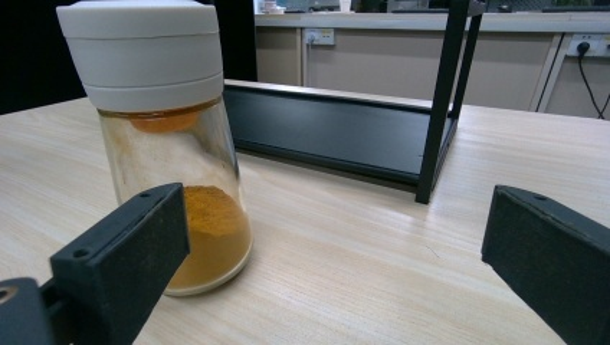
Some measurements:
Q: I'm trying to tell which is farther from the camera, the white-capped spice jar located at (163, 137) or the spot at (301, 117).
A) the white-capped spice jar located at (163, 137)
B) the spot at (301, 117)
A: B
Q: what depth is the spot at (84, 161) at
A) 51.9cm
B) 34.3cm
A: B
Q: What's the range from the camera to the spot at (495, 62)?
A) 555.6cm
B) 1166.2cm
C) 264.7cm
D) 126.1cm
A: D
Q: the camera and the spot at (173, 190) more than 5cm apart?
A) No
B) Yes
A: B
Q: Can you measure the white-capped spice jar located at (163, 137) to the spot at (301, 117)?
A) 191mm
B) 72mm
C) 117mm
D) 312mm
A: D
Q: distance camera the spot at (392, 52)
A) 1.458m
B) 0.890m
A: A
